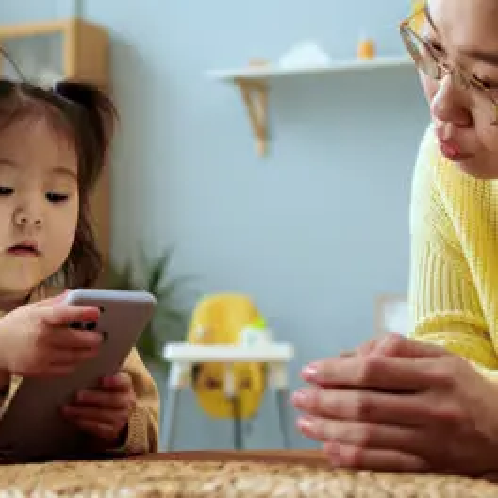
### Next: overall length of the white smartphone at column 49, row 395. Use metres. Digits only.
0.15

